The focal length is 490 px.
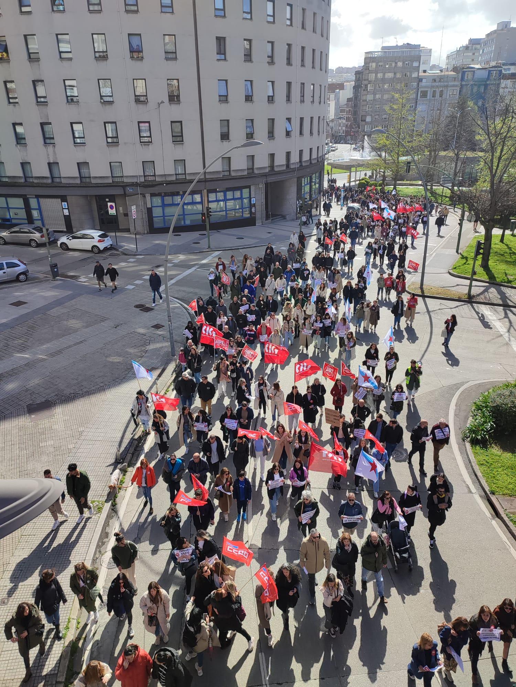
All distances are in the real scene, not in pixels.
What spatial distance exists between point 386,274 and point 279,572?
23.4 metres

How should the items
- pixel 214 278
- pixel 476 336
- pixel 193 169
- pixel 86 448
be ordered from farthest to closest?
1. pixel 193 169
2. pixel 214 278
3. pixel 476 336
4. pixel 86 448

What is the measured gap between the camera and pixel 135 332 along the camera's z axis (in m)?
21.1

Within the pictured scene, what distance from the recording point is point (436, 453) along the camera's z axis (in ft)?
40.0

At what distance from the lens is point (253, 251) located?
35750 millimetres

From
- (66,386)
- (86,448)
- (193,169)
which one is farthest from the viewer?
(193,169)

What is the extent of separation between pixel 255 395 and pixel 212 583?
797cm

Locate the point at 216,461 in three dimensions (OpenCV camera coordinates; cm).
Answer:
(-97, 279, 1149)

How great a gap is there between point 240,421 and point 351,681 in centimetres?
613

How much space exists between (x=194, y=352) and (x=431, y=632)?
1007 cm

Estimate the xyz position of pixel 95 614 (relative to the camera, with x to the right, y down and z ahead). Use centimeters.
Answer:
(-286, 478, 858)

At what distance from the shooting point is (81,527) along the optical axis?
10.6 meters

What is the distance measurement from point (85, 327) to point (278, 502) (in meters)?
14.0

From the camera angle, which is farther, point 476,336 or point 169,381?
point 476,336

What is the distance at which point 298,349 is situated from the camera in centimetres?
1928

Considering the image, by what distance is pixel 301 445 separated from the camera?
11461 millimetres

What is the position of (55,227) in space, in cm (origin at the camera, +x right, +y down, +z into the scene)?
(-1699, -971, 4084)

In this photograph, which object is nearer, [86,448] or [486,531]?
[486,531]

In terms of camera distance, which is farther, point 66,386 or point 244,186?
point 244,186

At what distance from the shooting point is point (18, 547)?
10.1 metres

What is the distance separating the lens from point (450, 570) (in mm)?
9445

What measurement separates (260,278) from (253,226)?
22.4m

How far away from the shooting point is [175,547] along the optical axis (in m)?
8.81
